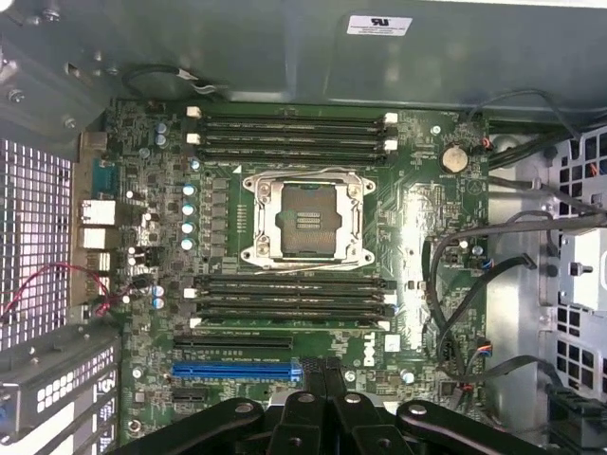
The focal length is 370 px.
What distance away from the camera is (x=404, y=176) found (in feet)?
0.974

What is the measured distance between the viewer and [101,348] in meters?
0.261

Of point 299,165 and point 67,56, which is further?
point 299,165

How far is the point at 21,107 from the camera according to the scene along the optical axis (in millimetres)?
186

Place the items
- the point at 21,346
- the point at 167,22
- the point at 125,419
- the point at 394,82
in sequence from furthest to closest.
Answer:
the point at 125,419, the point at 394,82, the point at 21,346, the point at 167,22

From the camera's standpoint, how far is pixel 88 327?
0.899 ft

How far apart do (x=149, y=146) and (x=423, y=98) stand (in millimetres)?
215

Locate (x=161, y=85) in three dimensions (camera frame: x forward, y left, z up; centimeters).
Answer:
(26.4, 10.0, 10.4)

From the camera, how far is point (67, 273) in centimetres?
25.3

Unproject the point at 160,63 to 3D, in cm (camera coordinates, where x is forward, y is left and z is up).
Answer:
(23.5, 9.0, 10.7)

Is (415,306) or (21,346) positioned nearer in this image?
(21,346)

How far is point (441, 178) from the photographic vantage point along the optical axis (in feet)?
0.977

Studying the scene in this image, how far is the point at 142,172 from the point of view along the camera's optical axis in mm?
293

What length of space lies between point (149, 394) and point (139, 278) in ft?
0.305

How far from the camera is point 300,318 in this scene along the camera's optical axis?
11.47 inches

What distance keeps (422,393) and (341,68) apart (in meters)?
0.249

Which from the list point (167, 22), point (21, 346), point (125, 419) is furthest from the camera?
point (125, 419)

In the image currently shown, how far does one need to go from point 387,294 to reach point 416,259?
0.037 m

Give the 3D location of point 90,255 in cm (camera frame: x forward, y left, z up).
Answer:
(27.2, 15.6, -1.7)

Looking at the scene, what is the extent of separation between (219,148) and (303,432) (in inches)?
9.58

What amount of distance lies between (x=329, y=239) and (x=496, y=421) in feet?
0.660

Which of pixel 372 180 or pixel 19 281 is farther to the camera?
pixel 372 180

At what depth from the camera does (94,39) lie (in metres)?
0.204
